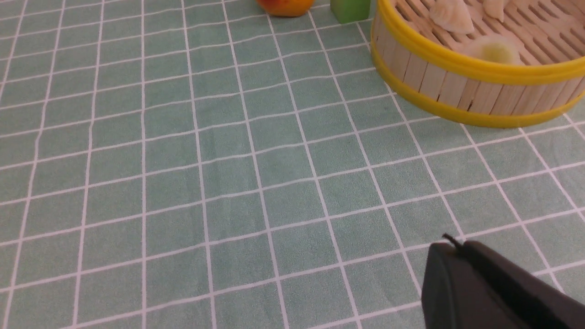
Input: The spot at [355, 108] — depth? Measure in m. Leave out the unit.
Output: 0.396
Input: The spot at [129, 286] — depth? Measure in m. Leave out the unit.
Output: 0.306
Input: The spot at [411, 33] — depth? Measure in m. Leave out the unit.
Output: 0.353
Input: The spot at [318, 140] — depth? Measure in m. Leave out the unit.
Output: 0.375
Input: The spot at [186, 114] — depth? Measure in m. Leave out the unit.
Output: 0.405
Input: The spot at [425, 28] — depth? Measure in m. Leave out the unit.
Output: 0.415
